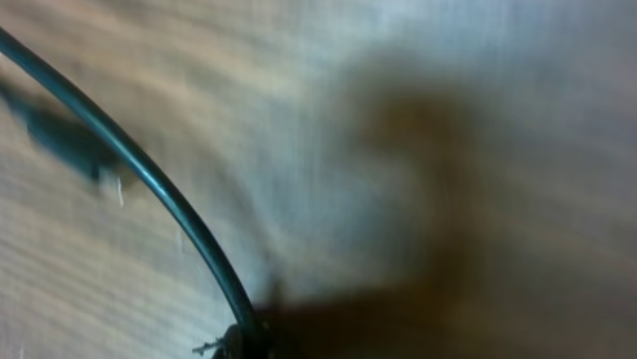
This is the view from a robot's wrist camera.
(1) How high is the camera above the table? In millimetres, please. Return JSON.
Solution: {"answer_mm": 86}
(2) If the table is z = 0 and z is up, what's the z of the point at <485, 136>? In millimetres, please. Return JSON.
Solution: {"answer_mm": 0}
